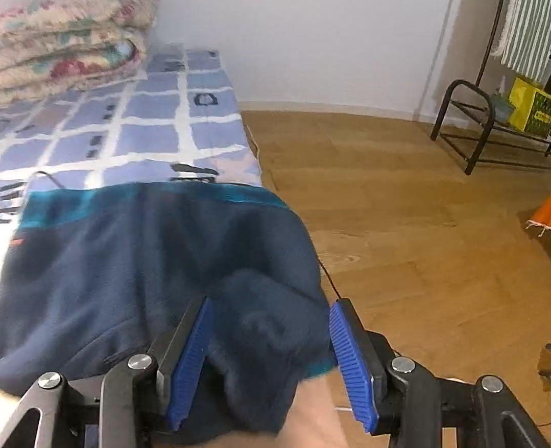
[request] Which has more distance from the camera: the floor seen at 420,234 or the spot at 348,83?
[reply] the spot at 348,83
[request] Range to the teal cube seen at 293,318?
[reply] not in view
